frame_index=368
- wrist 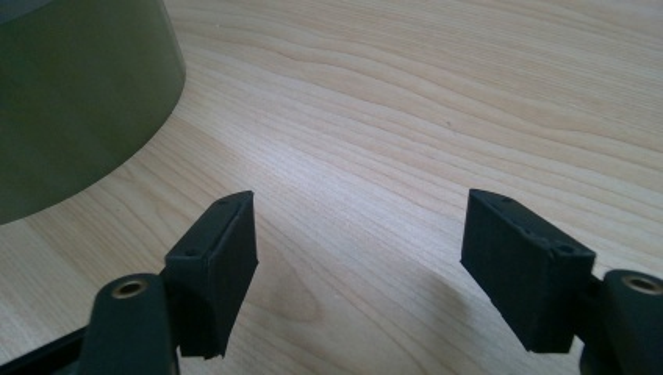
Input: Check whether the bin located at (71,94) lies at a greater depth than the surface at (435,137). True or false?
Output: false
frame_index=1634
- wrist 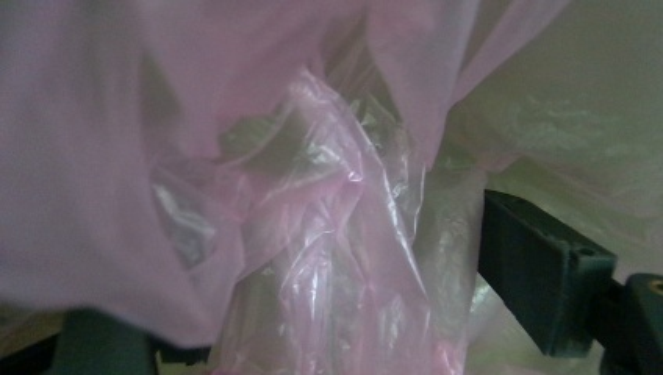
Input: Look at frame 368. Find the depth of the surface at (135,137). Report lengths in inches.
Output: 6.1 in
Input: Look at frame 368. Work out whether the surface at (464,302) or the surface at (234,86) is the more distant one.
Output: the surface at (234,86)
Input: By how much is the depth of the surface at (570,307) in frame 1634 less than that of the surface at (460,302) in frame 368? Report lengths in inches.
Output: 1.7 in
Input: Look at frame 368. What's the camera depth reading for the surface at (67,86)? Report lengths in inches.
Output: 4.8 in
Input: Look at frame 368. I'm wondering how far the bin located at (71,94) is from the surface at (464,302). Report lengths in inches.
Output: 6.1 in
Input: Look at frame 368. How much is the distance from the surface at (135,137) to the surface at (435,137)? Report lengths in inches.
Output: 5.4 in
